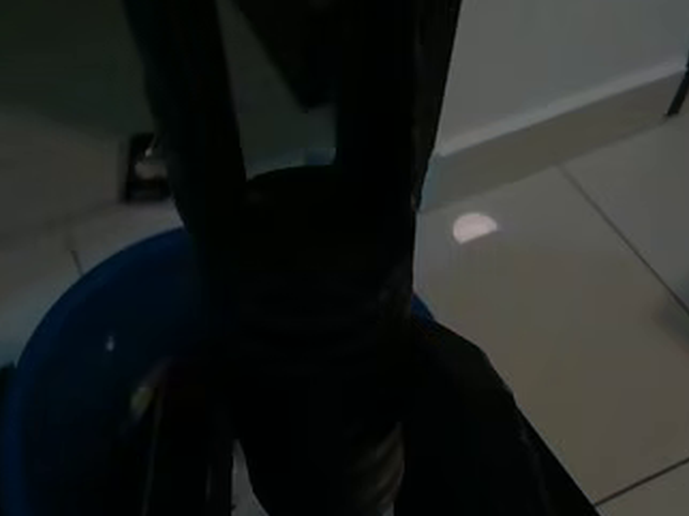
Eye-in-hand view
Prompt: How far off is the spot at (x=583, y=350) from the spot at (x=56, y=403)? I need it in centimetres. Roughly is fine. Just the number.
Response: 53

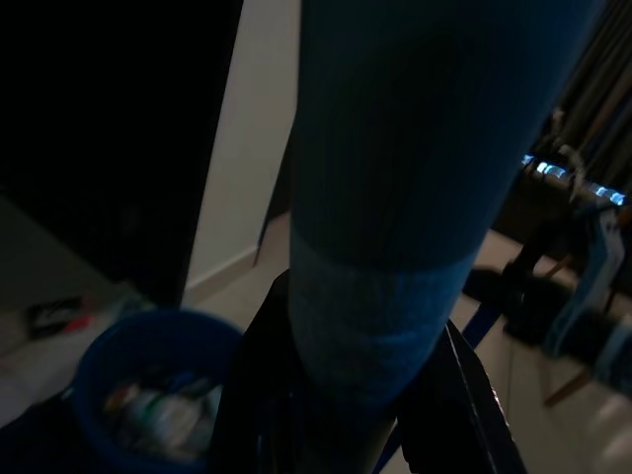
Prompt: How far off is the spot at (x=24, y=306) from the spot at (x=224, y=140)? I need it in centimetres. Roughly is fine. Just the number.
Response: 58

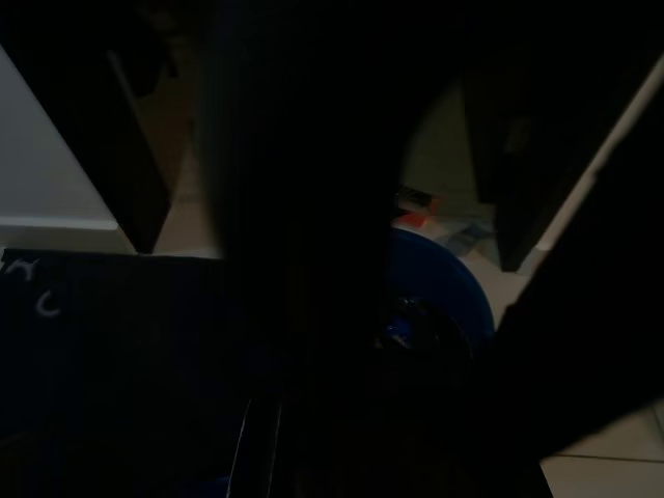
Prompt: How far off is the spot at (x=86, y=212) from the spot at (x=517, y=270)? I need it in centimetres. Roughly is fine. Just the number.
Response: 83

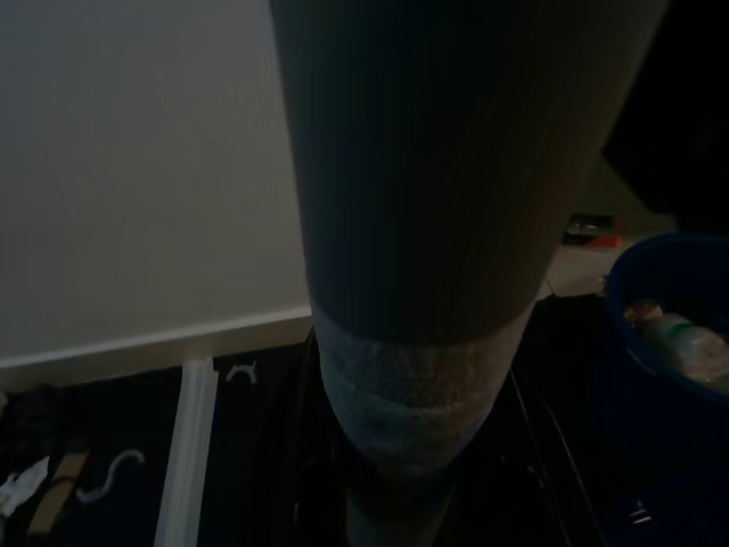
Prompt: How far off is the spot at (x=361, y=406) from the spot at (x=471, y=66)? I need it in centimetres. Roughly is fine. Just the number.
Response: 4

